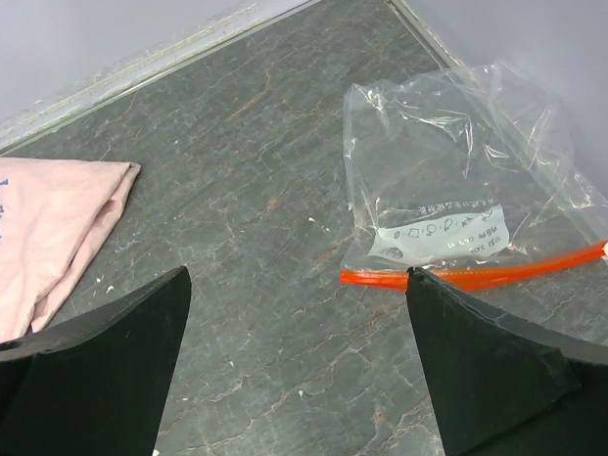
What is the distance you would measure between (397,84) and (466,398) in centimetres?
45.7

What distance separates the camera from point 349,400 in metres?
0.35

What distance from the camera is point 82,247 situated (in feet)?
1.62

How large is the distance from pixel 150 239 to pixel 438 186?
0.36 m

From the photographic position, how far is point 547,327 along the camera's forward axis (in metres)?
0.33

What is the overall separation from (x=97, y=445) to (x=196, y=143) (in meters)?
0.51

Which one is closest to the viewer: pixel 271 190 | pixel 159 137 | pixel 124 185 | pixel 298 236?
pixel 298 236

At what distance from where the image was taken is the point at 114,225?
51.4cm

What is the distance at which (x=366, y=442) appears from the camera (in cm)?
32.9

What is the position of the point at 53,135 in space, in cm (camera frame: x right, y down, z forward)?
(-43.0, -15.9, 64.6)

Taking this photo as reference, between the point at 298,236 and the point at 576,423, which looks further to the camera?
the point at 298,236

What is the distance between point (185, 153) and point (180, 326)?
0.45m

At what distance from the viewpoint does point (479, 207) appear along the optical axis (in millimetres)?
396

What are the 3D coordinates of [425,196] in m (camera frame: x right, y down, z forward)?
(0.133, -0.035, 0.418)

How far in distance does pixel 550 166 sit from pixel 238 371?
385 millimetres

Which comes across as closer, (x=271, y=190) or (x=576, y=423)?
(x=576, y=423)

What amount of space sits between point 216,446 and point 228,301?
0.463 ft

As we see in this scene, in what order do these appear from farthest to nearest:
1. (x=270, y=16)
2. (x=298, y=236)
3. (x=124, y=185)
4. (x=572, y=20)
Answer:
(x=270, y=16) → (x=124, y=185) → (x=298, y=236) → (x=572, y=20)

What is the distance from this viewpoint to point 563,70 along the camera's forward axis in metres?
0.34

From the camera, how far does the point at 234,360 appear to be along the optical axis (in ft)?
1.28

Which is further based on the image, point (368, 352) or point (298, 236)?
point (298, 236)

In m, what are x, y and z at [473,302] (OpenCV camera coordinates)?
(0.047, 0.021, 0.107)

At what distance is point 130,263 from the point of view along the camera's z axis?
481 millimetres
